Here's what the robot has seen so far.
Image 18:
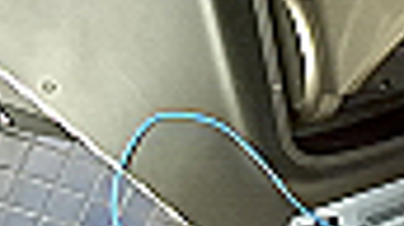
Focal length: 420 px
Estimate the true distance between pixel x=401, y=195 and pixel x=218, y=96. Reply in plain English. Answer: About 21.6 cm, straight-line.
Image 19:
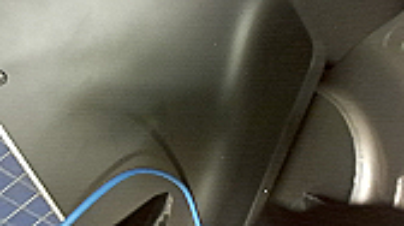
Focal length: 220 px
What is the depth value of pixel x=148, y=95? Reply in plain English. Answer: Looks like 14.7 cm.
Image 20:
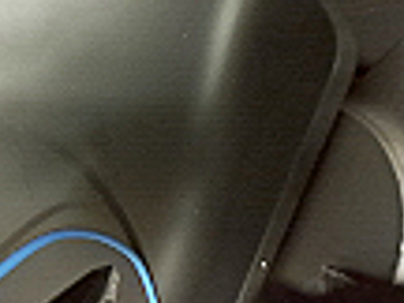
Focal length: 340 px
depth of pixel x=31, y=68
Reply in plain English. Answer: I'd say 13.0 cm.
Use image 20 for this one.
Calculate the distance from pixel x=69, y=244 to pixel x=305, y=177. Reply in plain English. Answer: Close to 11.1 cm.
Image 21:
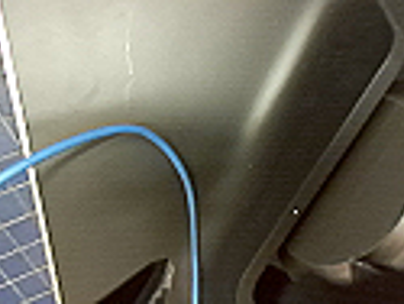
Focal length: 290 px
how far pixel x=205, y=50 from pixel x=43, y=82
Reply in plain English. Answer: I'd say 8.7 cm.
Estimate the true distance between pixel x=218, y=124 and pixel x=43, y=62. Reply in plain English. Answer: About 9.7 cm, straight-line.
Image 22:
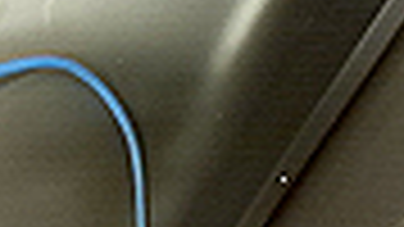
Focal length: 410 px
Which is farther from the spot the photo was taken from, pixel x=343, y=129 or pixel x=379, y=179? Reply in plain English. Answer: Pixel x=343, y=129 sits farther back.
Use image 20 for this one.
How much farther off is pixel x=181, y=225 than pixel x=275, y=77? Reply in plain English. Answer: 2.4 cm.
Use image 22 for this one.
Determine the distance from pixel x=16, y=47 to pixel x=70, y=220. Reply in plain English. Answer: roughly 7.8 cm
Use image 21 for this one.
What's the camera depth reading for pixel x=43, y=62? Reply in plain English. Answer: It's about 14.9 cm away.
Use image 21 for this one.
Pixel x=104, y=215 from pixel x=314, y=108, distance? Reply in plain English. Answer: The distance is about 13.5 cm.
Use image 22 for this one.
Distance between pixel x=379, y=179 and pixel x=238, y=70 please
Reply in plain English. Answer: The distance is about 7.0 cm.
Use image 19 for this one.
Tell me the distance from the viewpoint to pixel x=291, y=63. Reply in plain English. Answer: It's about 13.4 cm away.
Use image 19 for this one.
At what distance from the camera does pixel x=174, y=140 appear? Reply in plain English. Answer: 16.0 cm.
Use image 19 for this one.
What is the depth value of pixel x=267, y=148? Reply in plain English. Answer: The camera is 14.6 cm from pixel x=267, y=148.
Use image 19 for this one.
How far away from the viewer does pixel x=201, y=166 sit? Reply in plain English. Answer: Somewhere near 17.1 cm.
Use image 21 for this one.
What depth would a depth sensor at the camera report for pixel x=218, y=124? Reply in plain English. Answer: 17.4 cm from the camera.
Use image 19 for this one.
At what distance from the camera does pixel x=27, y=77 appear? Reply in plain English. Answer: Looks like 12.4 cm.
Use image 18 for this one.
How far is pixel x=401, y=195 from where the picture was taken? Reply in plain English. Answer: Roughly 40.5 cm from the viewpoint.
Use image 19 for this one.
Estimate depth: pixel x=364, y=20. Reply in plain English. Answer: Roughly 12.0 cm from the viewpoint.
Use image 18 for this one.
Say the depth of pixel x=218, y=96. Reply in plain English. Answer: It's about 37.4 cm away.
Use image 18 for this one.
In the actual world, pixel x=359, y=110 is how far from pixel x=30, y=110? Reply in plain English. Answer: It comes to 30.6 cm.
